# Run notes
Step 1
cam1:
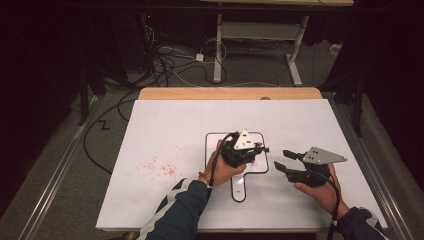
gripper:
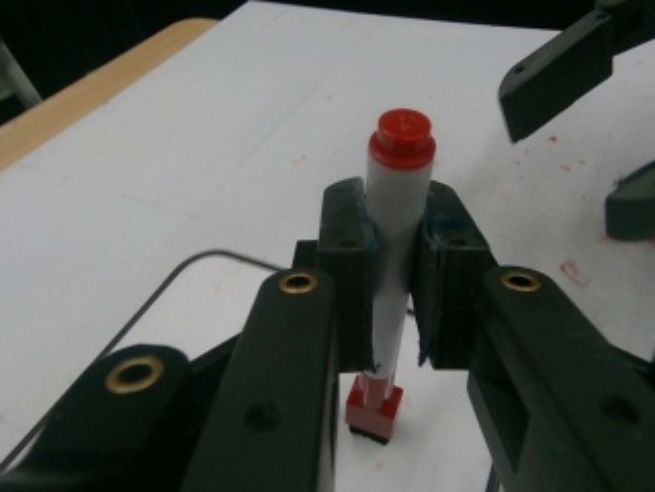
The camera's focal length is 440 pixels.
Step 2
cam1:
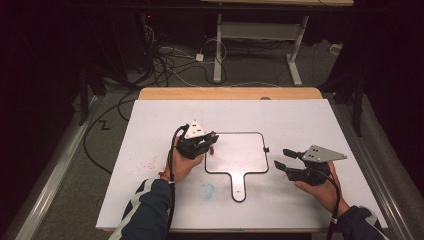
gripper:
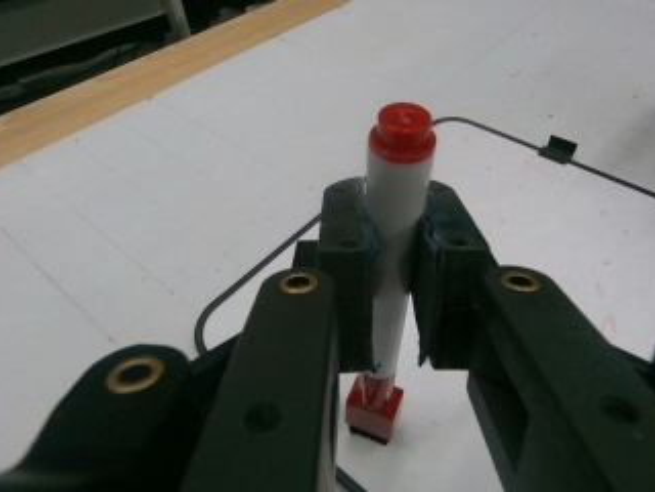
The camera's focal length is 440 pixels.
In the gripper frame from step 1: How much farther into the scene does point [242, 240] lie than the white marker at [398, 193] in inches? 5.7
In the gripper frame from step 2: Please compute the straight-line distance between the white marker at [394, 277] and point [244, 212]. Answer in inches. 5.9
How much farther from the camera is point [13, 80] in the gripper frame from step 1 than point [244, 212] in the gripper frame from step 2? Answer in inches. 44.3
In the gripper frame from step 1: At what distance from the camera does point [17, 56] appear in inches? 54.5
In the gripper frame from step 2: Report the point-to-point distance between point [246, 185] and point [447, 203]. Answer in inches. 6.6
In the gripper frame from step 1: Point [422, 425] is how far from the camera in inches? 6.0
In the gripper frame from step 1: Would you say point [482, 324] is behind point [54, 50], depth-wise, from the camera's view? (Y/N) N
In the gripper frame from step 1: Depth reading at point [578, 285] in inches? 7.2
